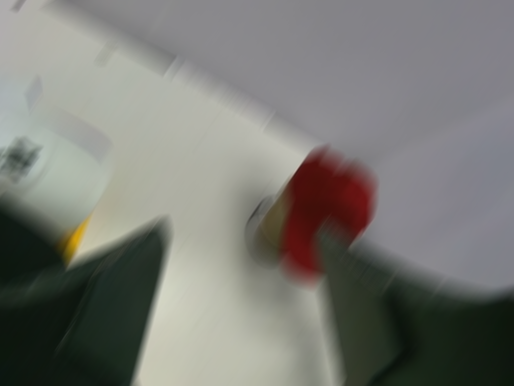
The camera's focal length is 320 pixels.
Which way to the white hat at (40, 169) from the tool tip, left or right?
Left.
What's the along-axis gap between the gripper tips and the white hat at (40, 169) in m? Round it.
0.20 m.
